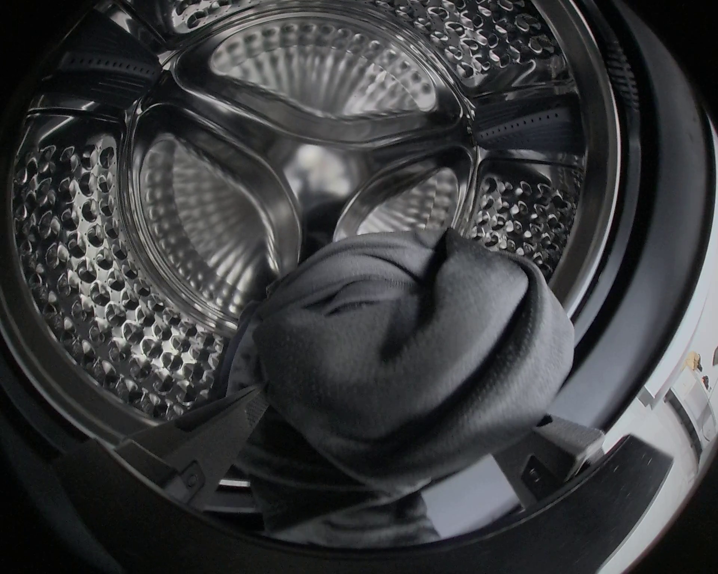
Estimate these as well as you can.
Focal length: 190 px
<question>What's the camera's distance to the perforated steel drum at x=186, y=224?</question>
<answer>Maybe 180 millimeters.</answer>
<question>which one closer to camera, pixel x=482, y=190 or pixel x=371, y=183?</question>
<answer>I'd say pixel x=371, y=183.</answer>
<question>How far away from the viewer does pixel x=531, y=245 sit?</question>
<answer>I'd say 198 millimeters.</answer>
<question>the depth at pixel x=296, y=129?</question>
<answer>Estimated at 156 millimeters.</answer>
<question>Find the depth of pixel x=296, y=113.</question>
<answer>Approximately 150 millimeters.</answer>
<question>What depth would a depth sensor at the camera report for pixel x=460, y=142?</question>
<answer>Around 223 millimeters.</answer>
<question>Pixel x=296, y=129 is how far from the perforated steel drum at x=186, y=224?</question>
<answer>~168 millimeters</answer>
